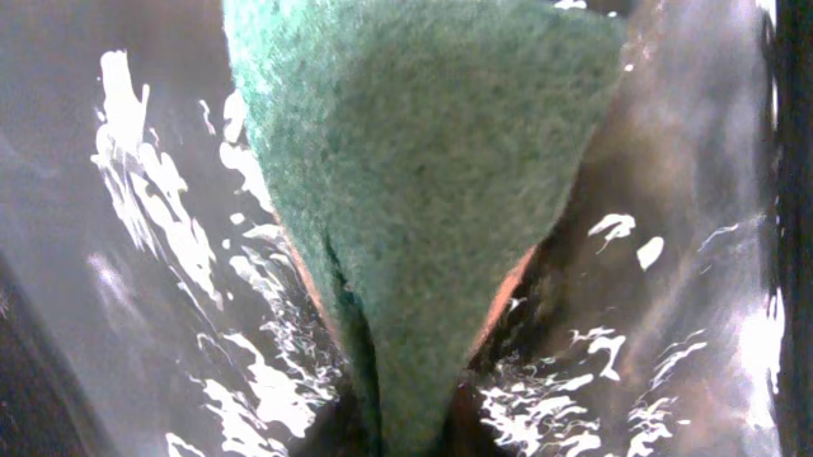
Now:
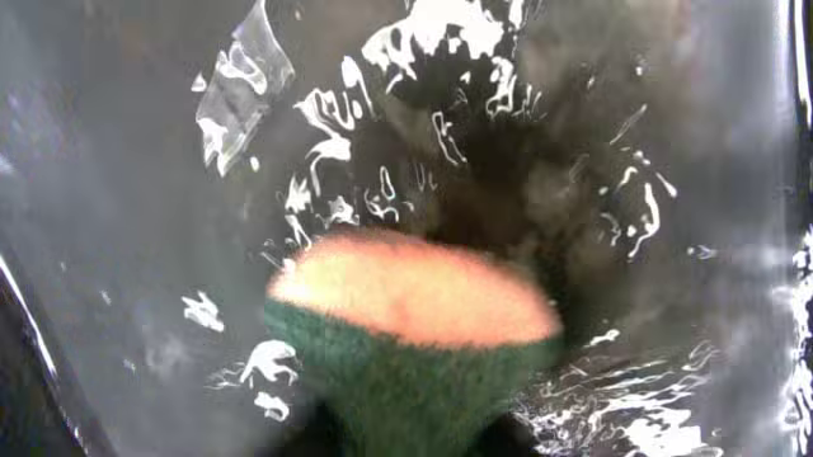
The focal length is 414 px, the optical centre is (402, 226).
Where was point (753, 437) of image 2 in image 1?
[725, 336]
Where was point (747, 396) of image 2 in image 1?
[719, 292]
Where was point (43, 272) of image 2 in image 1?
out of view
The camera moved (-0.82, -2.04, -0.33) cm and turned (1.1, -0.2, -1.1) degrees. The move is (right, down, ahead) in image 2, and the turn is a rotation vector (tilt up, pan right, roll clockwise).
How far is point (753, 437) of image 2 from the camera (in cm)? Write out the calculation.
In image 1: (725, 336)
Lens distortion: small
Without the rotation = (725, 336) rotated by (-1.1, 0.2, 1.1) degrees = (727, 351)
Shift in y = 351 − 437 = -86 px
Pixels from centre = 351 − 226 = 125 px
Depth = (focal length × move down − pixels from centre × move ahead) ÷ shift = (414 × (-2.04) − 125 × (-0.33)) ÷ (-86) = (-844.56 − (-41.25)) ÷ (-86) = -803.31 ÷ (-86) = 9.3 cm
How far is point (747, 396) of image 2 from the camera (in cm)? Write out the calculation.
In image 1: (719, 292)
Lens distortion: small
Without the rotation = (719, 292) rotated by (-1.1, 0.2, 1.1) degrees = (721, 306)
Shift in y = 306 − 396 = -90 px
Pixels from centre = 306 − 226 = 80 px
Depth = (focal length × move down − pixels from centre × move ahead) ÷ shift = (414 × (-2.04) − 80 × (-0.33)) ÷ (-90) = (-844.56 − (-26.4)) ÷ (-90) = -818.16 ÷ (-90) = 9.1 cm
